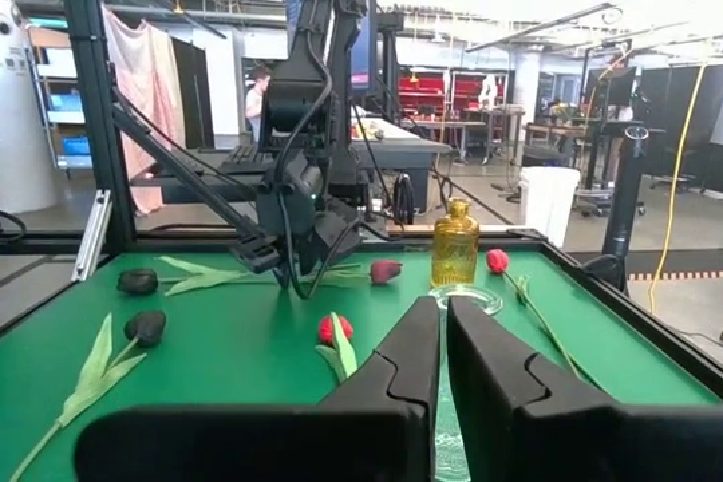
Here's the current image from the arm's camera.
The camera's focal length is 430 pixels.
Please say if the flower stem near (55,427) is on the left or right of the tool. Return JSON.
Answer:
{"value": "left"}
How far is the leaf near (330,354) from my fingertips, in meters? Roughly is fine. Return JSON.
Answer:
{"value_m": 0.35}
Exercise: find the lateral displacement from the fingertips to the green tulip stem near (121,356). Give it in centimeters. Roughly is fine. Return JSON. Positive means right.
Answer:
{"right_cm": -28}
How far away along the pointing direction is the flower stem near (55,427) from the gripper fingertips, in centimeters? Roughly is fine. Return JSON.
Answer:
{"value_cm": 17}
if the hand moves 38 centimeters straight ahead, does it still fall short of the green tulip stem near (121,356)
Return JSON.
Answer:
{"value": false}
